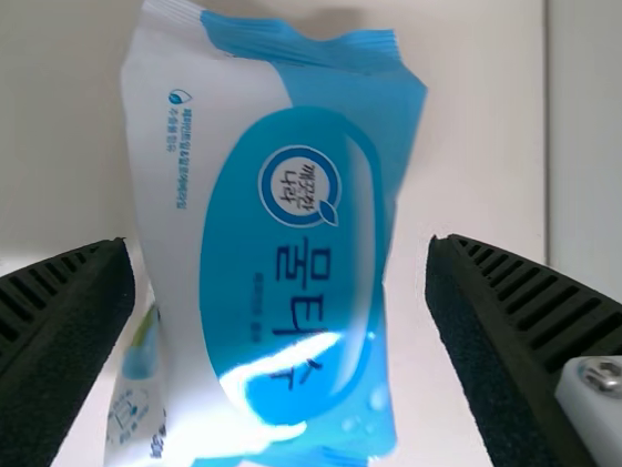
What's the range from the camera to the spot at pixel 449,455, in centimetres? The camera is 20.5cm from the spot at pixel 449,455.
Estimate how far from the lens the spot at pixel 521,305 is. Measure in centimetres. That's 8.6cm.
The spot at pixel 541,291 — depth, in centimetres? Approximately 8.8cm.
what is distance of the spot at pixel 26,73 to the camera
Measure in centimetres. That's 12.9cm.
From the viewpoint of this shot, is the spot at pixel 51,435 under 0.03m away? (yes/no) No
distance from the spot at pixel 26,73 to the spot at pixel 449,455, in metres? 0.227m or so.
